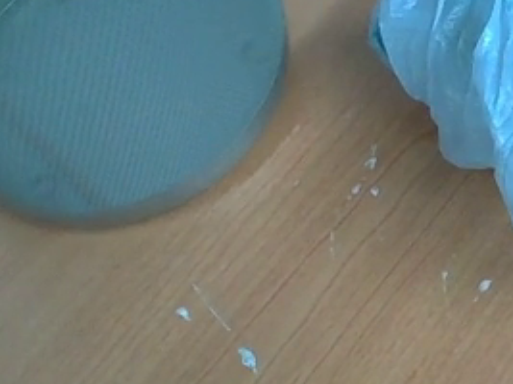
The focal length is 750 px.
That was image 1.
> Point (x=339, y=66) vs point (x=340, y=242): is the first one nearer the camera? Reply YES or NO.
NO.
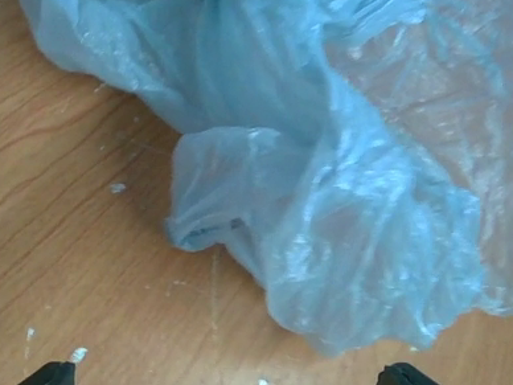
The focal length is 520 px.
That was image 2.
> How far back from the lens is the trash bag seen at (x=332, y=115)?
16.2 cm.
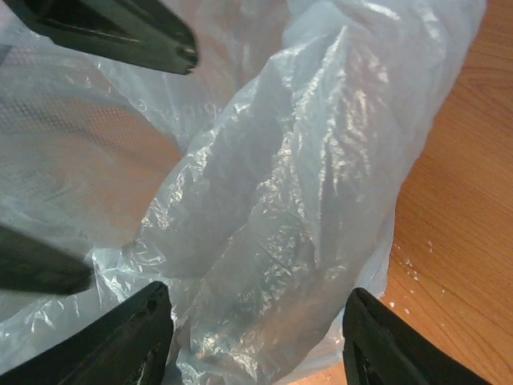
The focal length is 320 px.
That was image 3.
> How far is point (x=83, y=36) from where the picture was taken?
9.9 cm.
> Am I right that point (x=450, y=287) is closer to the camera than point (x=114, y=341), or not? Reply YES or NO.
NO.
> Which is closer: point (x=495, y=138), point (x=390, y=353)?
Point (x=390, y=353).
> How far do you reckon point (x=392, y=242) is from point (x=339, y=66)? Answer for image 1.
11.3 cm.
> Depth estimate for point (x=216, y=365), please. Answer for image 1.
32.7 cm.
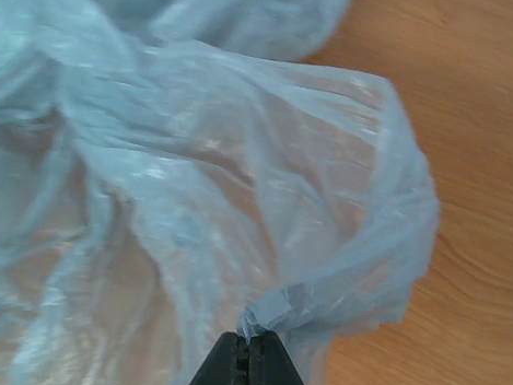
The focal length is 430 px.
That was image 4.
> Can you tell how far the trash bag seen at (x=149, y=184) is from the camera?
23.3 cm.
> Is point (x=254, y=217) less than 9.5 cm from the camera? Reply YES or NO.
NO.
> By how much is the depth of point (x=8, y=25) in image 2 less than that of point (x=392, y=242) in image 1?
13.6 cm.
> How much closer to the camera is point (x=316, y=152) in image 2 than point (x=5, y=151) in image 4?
8.3 cm.
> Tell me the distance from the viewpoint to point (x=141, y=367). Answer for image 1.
33.3 cm.
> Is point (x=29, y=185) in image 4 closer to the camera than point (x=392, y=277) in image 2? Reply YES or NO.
NO.
